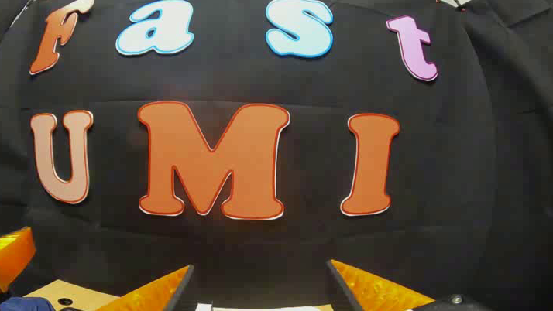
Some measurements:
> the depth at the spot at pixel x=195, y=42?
About 22.3 inches.
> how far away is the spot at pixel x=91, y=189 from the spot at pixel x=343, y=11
About 36.5 inches.
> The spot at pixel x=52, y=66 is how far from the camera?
About 17.5 inches.
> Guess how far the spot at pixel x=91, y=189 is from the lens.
About 20.8 inches.
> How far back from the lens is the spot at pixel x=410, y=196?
About 24.9 inches.
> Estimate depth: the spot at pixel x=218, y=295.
About 24.4 inches.
